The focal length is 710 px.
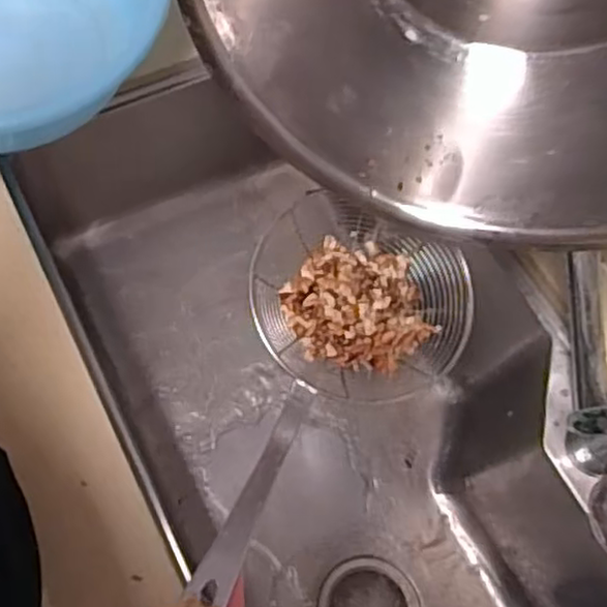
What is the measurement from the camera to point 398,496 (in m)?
0.838

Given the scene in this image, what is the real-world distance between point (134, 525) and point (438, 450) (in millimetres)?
435

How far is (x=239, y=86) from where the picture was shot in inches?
16.24

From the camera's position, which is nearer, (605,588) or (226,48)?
(226,48)

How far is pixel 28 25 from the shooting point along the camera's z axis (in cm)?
75.0

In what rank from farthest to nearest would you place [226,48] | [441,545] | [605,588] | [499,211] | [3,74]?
[441,545] → [3,74] → [605,588] → [499,211] → [226,48]

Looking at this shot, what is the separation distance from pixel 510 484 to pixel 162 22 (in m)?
0.597

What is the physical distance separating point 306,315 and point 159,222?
18.14 inches

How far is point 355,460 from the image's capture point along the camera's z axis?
0.843 m

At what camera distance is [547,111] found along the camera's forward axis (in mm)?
465

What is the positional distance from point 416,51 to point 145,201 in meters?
0.496

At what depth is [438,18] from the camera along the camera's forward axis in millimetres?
475

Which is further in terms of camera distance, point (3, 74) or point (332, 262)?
point (3, 74)

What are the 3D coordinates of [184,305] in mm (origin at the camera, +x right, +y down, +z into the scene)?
(-153, 3, 873)

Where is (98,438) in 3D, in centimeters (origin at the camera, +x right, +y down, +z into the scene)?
(-17.4, 11.4, 57.3)

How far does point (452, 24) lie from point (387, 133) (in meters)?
0.080

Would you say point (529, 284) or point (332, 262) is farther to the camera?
point (529, 284)

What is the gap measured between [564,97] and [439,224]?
106 millimetres

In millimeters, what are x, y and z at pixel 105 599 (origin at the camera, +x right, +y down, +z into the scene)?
(-150, 222, 511)

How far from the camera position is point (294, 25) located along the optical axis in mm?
435

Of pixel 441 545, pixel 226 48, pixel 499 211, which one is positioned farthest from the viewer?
pixel 441 545

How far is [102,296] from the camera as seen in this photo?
0.861 metres

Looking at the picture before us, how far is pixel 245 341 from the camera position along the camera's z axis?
874mm
